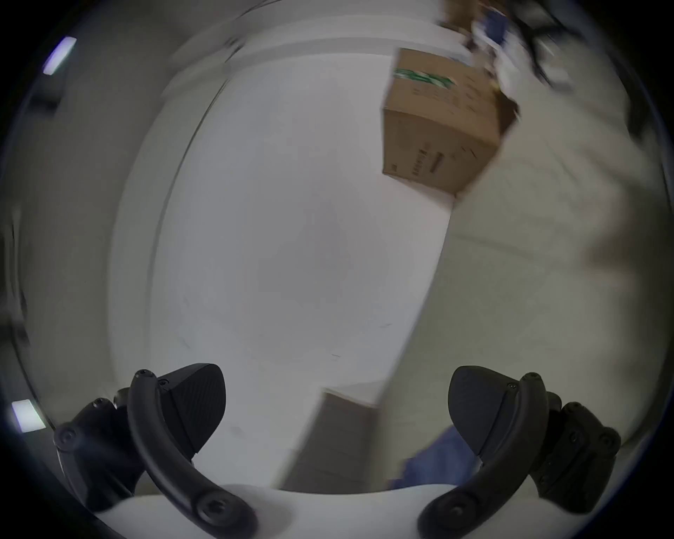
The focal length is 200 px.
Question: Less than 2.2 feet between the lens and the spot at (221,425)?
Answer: No

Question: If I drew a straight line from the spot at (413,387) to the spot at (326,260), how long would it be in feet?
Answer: The distance is about 2.8 feet.

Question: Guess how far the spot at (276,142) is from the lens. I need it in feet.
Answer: Close to 4.2 feet.

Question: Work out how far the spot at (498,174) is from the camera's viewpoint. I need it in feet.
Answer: It's 1.7 feet away.

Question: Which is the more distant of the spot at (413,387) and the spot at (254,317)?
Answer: Looks like the spot at (254,317).

